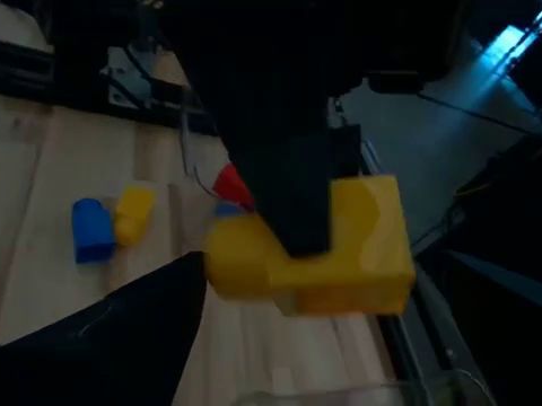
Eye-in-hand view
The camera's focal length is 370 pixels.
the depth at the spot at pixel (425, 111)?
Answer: roughly 3.150 meters
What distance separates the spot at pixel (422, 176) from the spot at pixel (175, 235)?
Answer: roughly 2.329 meters
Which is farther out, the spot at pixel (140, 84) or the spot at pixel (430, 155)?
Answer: the spot at pixel (430, 155)
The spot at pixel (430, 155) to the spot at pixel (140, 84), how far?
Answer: roughly 2.565 meters
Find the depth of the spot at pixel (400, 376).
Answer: roughly 0.412 meters
